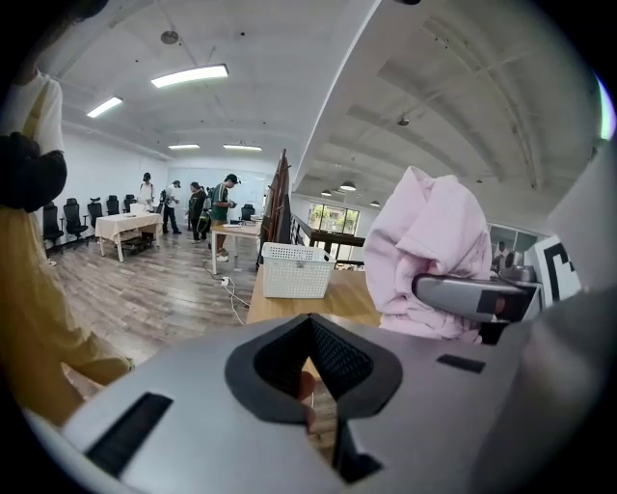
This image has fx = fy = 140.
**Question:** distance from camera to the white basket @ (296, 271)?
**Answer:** Around 631 mm

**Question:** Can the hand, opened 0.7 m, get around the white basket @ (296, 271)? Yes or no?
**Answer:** Yes

